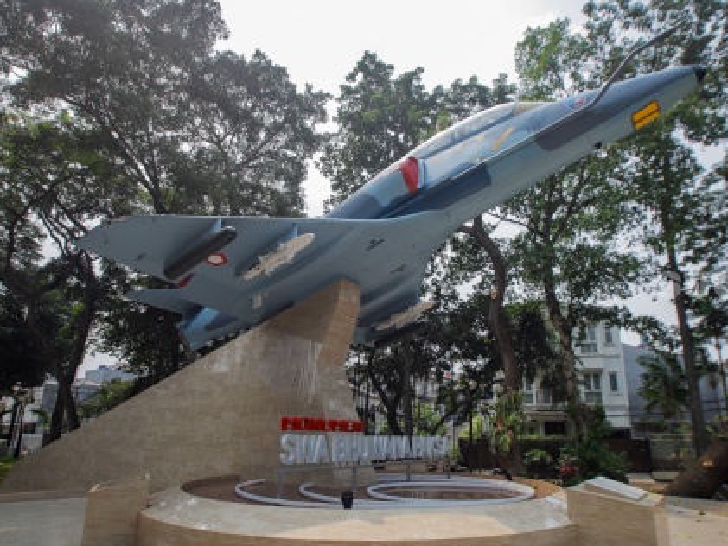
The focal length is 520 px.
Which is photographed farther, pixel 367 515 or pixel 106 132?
pixel 106 132

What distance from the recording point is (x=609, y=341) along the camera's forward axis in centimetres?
4615

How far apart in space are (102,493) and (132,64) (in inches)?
774

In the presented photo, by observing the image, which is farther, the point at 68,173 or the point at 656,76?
the point at 68,173

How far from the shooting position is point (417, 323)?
18987 mm

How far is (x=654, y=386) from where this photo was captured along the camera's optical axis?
31.7 m

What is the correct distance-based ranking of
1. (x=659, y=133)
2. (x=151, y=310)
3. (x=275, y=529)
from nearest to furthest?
(x=275, y=529) < (x=659, y=133) < (x=151, y=310)

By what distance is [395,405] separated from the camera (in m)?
37.2

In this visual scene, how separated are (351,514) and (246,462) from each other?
27.4 ft

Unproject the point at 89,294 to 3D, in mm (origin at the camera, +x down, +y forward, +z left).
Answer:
(1115, 26838, 14010)

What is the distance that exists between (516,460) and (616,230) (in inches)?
454

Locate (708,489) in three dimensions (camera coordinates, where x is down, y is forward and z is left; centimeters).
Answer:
(768, 1815, -1218)

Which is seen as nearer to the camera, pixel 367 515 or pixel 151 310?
pixel 367 515

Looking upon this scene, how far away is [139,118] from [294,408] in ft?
48.4

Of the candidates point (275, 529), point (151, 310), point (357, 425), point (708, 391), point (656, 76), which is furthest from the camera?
point (708, 391)

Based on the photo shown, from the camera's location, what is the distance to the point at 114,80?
22.7 m

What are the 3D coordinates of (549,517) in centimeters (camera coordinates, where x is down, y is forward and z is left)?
(362, 761, -274)

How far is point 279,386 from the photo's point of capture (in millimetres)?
15386

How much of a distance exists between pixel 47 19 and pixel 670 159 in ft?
86.4

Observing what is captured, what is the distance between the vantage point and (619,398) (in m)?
45.3

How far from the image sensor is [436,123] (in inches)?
1094

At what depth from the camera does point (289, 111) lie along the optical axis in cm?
2777

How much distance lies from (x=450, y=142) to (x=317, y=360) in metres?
7.23
